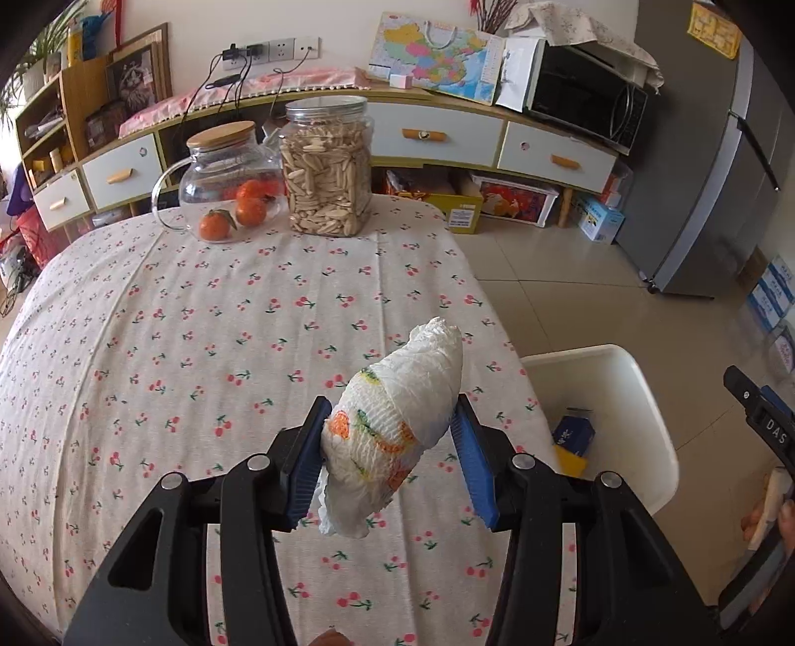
Depth to the rolled white diaper near <398, 432>, please.
About 87 mm.
Depth to the cherry-print tablecloth near <199, 348>, please.
About 227 mm.
Can I get the width of the rolled white diaper near <398, 432>?
About 32 mm.
